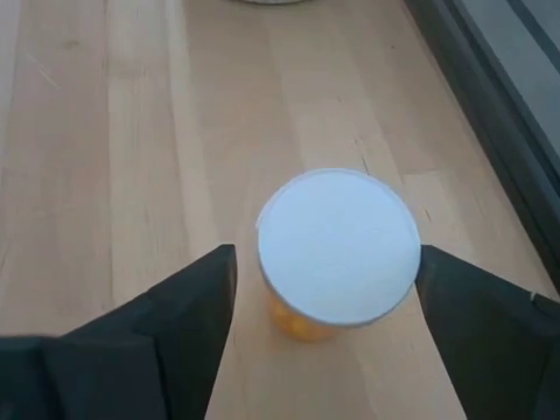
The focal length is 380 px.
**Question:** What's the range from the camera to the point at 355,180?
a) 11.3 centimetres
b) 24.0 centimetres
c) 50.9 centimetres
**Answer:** a

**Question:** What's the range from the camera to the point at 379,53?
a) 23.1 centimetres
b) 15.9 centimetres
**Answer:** a

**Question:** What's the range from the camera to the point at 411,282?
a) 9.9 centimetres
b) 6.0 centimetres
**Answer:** a

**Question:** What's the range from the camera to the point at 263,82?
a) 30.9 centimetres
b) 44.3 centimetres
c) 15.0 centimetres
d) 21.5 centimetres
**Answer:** d

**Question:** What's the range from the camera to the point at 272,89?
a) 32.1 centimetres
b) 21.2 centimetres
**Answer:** b

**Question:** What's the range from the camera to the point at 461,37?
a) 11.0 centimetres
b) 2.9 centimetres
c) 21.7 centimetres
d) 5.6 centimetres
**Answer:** c

